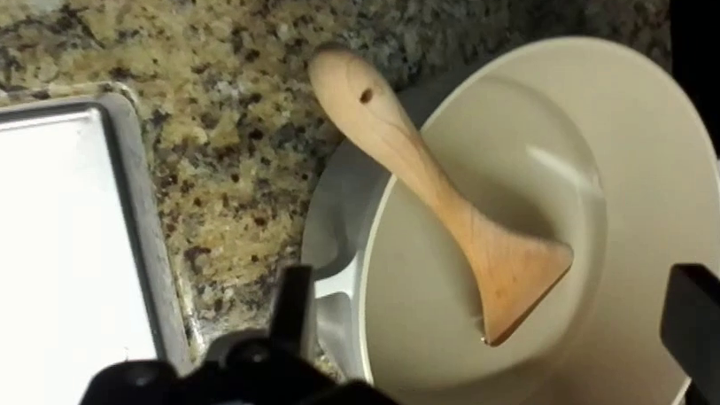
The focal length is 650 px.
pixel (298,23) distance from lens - 36.4 centimetres
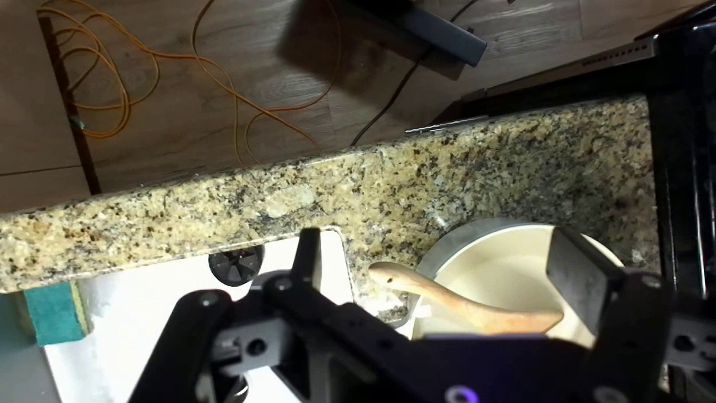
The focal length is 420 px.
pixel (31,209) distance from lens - 51.5 centimetres
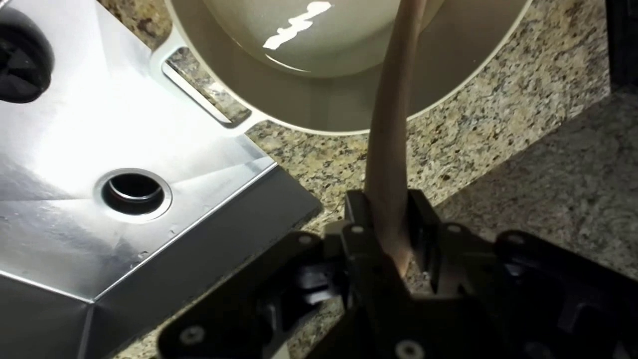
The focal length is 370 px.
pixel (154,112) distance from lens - 51.2 centimetres
